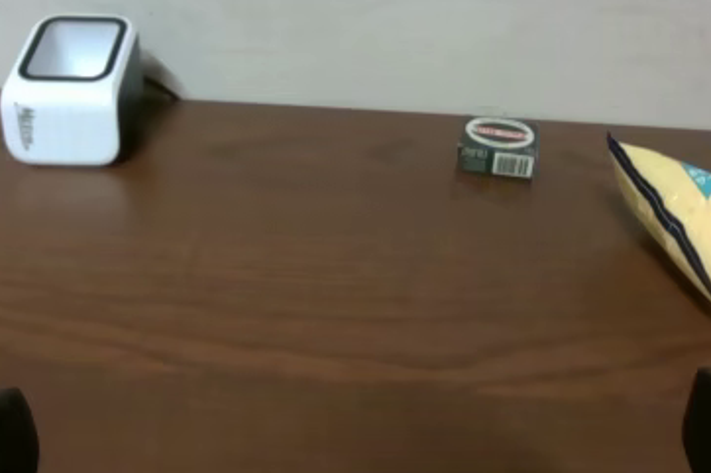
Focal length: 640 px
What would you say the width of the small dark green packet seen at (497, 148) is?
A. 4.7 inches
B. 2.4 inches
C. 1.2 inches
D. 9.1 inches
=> B
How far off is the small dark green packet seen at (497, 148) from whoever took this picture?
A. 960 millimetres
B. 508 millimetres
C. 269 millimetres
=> B
